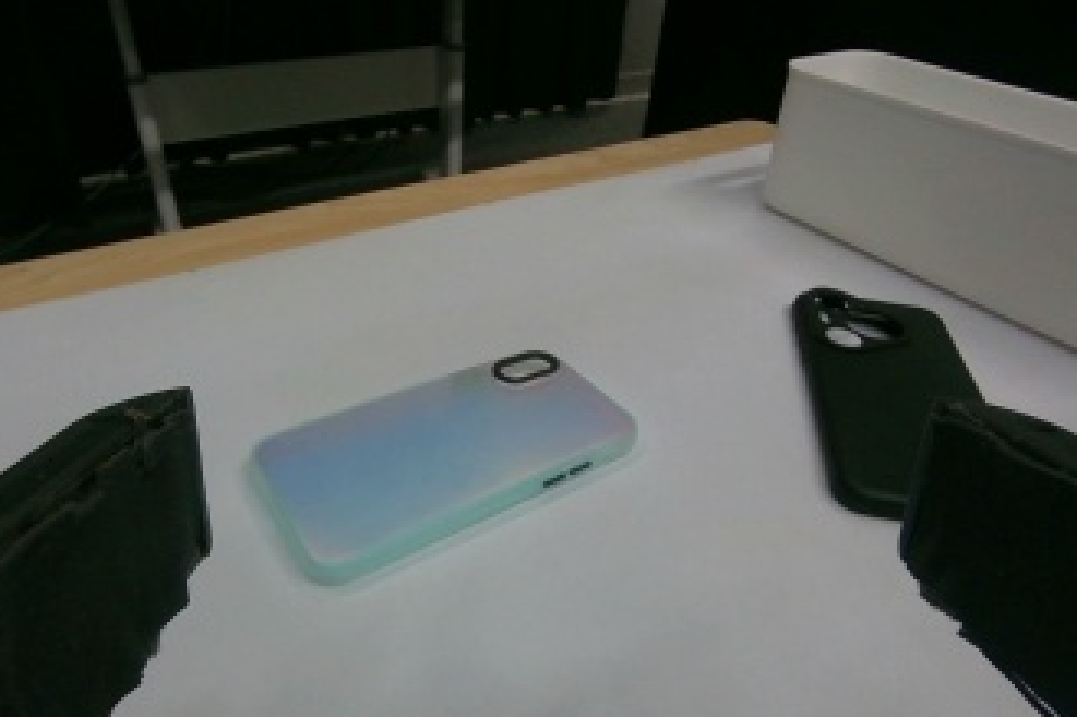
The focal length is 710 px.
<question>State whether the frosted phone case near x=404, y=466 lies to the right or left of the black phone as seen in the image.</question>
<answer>Left.</answer>
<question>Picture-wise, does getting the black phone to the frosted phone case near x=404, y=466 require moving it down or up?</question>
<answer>Down.</answer>
